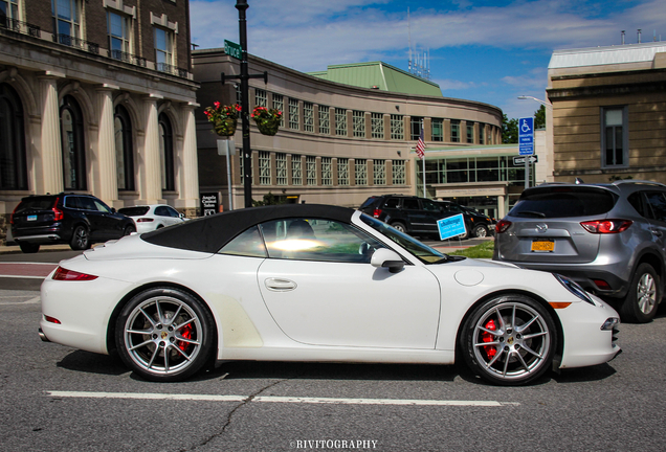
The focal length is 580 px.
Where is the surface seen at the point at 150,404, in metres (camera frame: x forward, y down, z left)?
(3.96, 1.23, 1.26)

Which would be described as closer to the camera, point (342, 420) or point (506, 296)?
point (342, 420)

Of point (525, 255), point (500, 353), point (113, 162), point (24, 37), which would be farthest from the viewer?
point (113, 162)

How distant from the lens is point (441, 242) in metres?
21.4

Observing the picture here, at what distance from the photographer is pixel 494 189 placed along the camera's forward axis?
49875 millimetres

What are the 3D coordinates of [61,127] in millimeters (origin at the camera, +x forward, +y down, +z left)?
(27188, -4667, 12816)

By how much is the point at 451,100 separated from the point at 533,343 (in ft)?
185

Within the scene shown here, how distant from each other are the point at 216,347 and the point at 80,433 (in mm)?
1209

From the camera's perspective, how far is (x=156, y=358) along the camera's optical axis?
446cm

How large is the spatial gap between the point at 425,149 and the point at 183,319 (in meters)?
51.4

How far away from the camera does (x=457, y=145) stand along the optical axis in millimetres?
57688

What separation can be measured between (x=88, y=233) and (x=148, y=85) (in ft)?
52.3

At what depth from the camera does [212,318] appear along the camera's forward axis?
4426 millimetres

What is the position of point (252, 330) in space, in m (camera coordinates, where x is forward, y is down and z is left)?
(4.39, 0.79, 0.61)

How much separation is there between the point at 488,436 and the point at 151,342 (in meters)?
2.56

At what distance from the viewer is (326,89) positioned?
4866 cm

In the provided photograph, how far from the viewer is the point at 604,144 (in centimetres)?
2511

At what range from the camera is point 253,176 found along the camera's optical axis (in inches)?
1583

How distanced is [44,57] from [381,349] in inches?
1012

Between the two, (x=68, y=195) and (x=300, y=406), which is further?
(x=68, y=195)

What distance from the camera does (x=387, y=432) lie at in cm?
346

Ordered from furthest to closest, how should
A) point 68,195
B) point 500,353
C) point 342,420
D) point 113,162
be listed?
point 113,162 → point 68,195 → point 500,353 → point 342,420

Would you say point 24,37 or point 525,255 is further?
point 24,37
